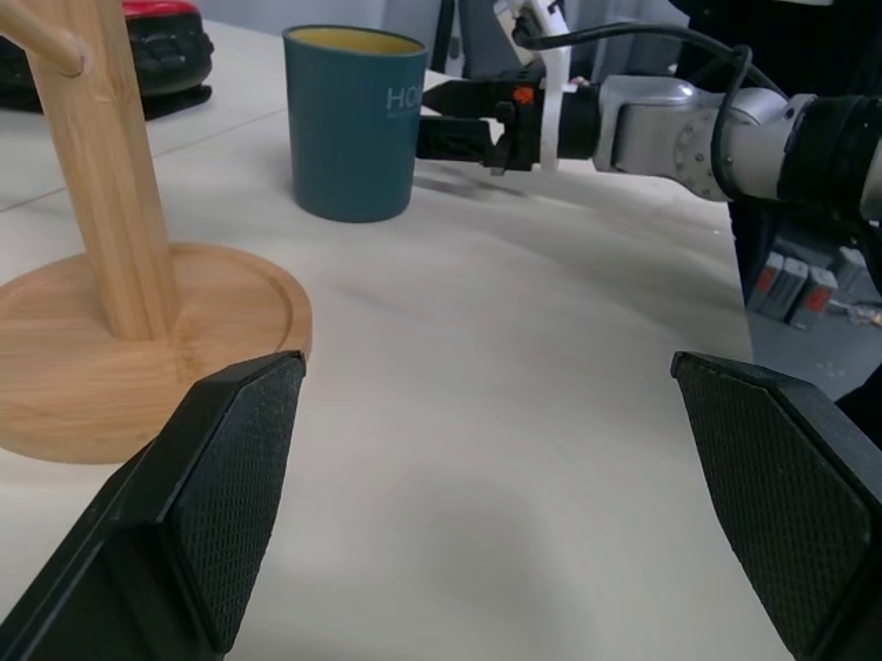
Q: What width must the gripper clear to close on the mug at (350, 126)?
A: about 73 millimeters
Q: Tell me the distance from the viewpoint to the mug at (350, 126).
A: about 295 millimeters
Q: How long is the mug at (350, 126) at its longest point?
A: about 117 millimeters
